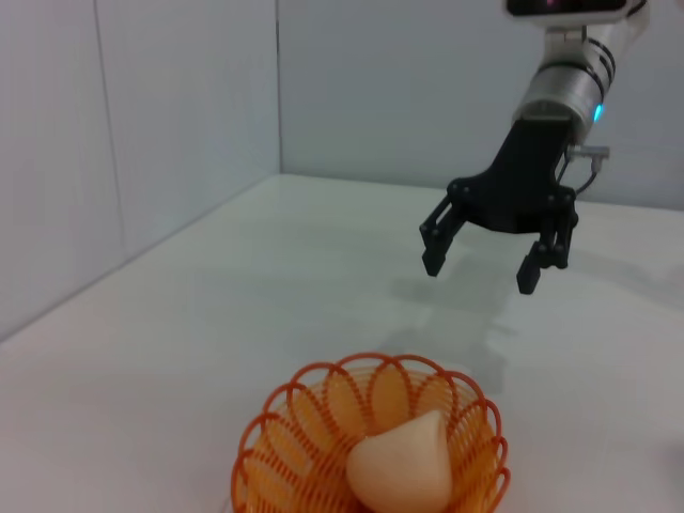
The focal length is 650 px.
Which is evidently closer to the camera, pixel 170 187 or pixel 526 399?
pixel 526 399

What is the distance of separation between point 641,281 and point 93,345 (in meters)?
0.518

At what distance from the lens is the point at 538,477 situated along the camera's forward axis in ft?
1.290

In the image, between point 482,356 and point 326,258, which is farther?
point 326,258

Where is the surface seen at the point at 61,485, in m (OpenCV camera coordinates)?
(-0.157, 0.130, 0.378)

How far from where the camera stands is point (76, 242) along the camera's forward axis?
0.589 m

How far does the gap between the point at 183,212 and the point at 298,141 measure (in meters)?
0.276

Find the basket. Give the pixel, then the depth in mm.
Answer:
(282, 445), 364 mm

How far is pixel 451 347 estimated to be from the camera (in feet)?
1.735

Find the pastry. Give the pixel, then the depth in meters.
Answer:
[401,471], 0.344 meters

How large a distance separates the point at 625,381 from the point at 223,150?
1.751 feet

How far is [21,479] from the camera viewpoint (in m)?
0.382

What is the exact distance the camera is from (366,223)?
0.792 m

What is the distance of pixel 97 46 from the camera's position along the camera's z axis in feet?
1.886

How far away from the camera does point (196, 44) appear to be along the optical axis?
0.720 m

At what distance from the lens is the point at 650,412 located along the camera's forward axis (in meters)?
0.456

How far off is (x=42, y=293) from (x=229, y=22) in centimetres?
39.8

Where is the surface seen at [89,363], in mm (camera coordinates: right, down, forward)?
(-185, 79, 496)

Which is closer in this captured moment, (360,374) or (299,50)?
(360,374)
